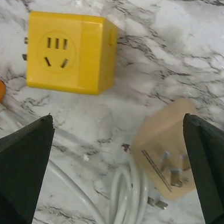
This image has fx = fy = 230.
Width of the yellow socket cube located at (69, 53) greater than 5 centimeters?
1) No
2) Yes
2
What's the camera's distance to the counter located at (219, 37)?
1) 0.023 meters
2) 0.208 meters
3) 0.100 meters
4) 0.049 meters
2
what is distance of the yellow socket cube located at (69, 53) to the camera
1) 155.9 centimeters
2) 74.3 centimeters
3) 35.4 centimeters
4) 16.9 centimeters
4
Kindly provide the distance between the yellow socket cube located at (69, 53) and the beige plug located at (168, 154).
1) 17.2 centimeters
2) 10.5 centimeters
2
